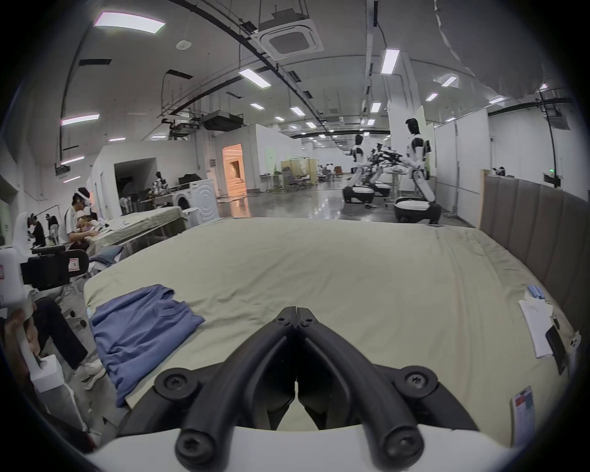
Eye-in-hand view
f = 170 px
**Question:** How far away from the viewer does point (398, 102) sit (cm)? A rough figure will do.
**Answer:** 397 centimeters

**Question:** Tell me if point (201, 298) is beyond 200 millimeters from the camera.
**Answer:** Yes

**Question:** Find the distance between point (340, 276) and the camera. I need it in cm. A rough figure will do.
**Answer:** 48 centimeters

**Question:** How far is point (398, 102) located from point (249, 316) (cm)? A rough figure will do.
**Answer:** 683 centimeters

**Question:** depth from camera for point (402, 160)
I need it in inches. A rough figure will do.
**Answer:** 73 inches

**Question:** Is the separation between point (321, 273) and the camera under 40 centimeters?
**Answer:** No

